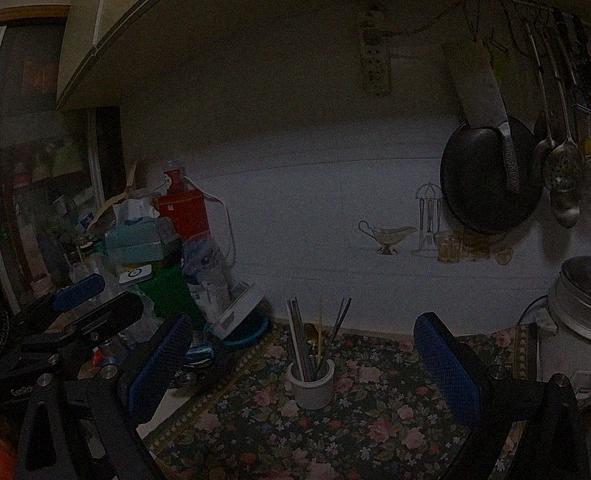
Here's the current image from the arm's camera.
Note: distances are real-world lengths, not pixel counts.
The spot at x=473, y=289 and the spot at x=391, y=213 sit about twenty-seven centimetres from each other.
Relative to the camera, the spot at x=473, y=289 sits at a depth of fifty-one centimetres.
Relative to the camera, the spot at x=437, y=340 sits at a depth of nine centimetres.
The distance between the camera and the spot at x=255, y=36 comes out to fifty-three centimetres.
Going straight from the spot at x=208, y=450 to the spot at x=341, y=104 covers seventy-six centimetres.
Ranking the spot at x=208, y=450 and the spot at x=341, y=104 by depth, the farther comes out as the spot at x=341, y=104.
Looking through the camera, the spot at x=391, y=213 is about fifty-five centimetres away.
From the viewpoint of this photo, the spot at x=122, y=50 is forty-two centimetres away.
